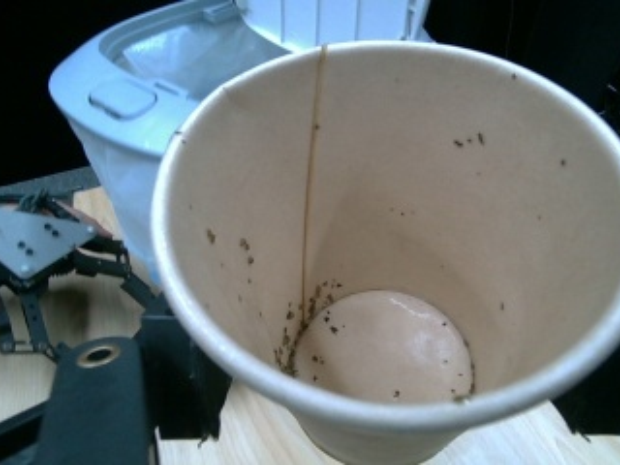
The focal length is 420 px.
**Depth estimate for pixel (572,442), please. Roughly is fine. Say it as you would aloud.**
Twelve inches

**Depth estimate for pixel (97,322), please. Roughly is fine. Say it as you would aloud.**
Sixteen inches

**Depth estimate for pixel (64,152), please. Roughly is fine. Say it as you would aloud.**
Fifty-nine inches

**Depth estimate for pixel (105,181), please. Roughly is fine. Say it as you would aloud.**
Nine inches

**Depth estimate for pixel (555,33), please. Roughly is fine. Say it as you would aloud.**
Fifty-five inches

